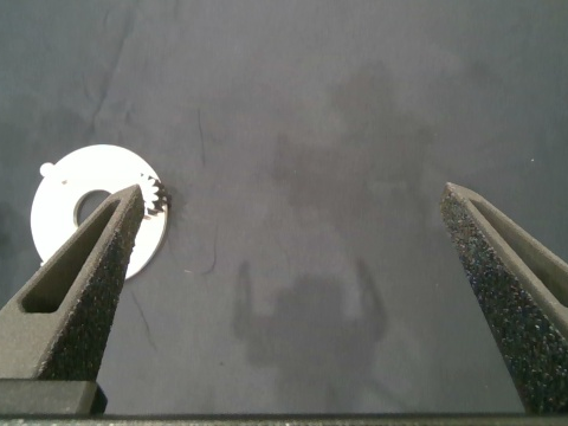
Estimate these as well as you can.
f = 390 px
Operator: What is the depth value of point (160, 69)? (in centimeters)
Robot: 38.6cm
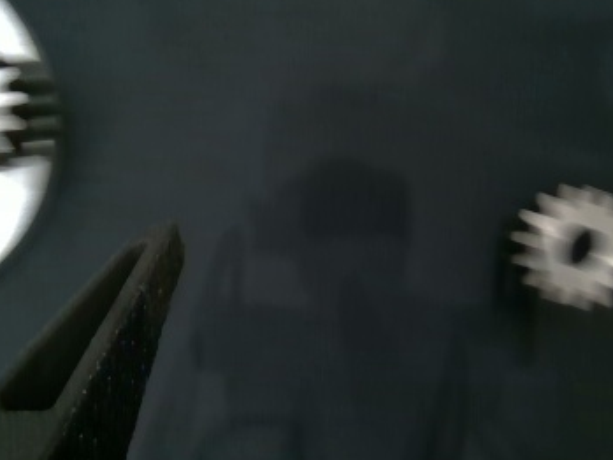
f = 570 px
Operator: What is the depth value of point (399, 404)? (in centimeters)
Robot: 22.3cm
